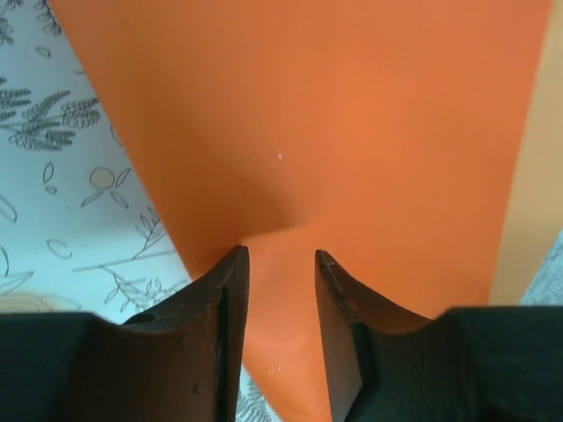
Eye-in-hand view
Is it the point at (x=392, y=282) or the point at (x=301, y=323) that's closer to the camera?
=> The point at (x=301, y=323)
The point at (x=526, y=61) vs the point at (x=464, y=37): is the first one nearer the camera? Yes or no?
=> No
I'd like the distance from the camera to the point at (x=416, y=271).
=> 23.0 centimetres
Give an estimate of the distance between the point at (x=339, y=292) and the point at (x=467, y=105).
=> 17.7 centimetres
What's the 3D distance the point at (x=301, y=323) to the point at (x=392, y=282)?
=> 7.0 centimetres
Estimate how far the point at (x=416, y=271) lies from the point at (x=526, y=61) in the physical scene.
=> 16.0 centimetres
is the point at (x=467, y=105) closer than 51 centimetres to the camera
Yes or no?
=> Yes
